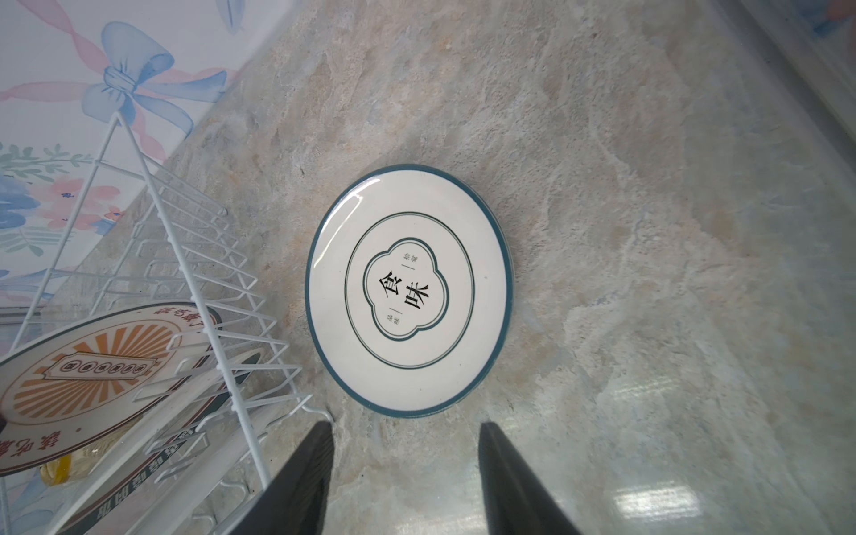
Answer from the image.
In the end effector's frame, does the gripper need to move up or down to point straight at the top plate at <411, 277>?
Down
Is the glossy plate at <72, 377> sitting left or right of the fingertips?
Left
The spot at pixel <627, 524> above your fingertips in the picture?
No
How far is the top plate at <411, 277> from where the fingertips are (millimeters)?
152mm
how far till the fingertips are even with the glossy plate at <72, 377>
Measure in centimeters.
9.4cm
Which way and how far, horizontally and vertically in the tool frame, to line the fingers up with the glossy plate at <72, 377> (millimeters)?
Left by 229mm, then down by 70mm
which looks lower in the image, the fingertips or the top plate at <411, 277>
The fingertips
